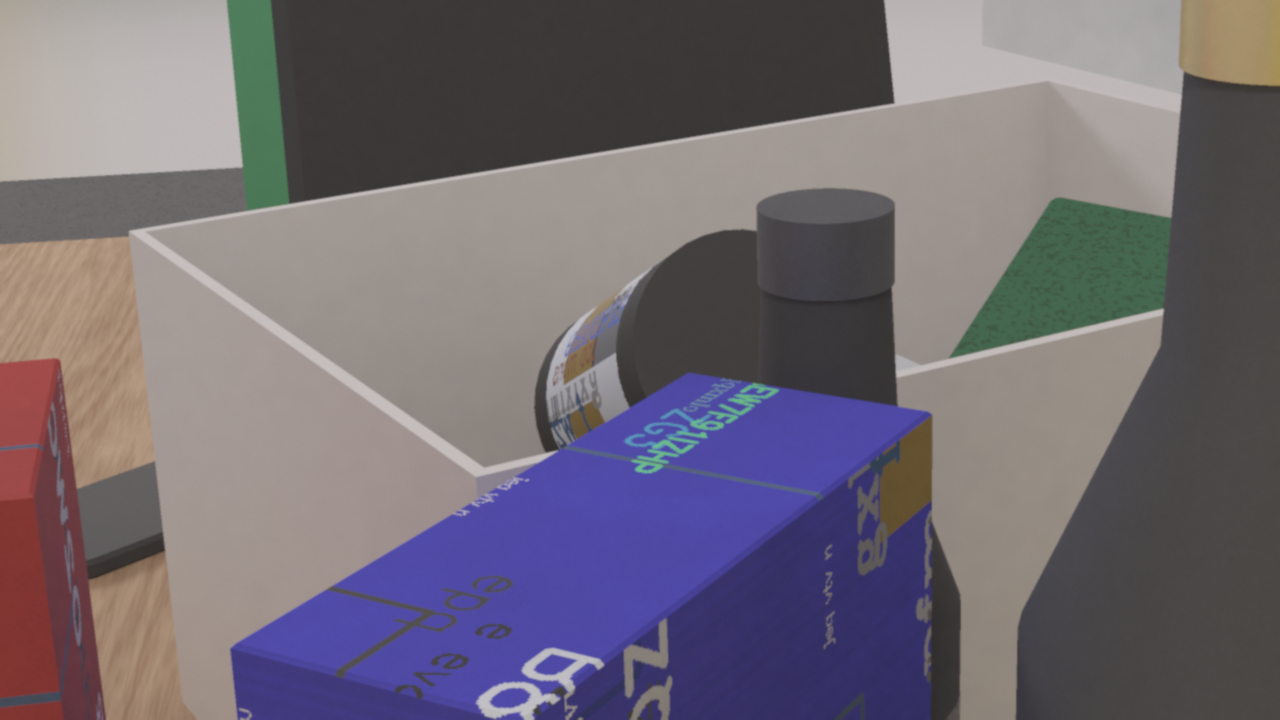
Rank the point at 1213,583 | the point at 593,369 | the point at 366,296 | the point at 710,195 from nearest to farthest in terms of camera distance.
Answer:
1. the point at 1213,583
2. the point at 593,369
3. the point at 366,296
4. the point at 710,195

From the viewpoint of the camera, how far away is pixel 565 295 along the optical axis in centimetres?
80.0

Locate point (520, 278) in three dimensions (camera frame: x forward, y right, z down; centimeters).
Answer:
(78.9, -4.3, -2.9)

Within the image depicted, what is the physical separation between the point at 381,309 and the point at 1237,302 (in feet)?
1.511

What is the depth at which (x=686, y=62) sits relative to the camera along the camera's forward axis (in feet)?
4.194

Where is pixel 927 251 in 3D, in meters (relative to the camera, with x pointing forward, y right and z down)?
(0.878, 0.114, -0.043)

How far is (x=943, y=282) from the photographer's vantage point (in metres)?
0.886

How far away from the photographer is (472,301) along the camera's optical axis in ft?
2.565

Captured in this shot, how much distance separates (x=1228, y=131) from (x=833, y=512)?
4.25 inches

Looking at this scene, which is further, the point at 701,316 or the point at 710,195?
the point at 710,195

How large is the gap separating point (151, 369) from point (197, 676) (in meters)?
0.107

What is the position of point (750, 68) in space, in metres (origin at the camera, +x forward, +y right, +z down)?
(1.284, 0.064, -0.169)

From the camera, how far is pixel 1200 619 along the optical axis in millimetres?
344

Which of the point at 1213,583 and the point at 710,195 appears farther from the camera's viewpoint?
the point at 710,195

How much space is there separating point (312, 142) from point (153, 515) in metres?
0.381

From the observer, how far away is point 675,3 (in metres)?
1.279

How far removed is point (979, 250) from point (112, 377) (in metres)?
0.459

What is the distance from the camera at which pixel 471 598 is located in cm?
36.3

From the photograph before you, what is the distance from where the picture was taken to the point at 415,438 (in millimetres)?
529

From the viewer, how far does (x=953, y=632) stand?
0.497m

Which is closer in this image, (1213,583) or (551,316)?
(1213,583)

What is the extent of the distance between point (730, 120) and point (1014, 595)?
0.717 metres

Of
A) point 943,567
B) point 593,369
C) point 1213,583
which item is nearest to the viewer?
point 1213,583
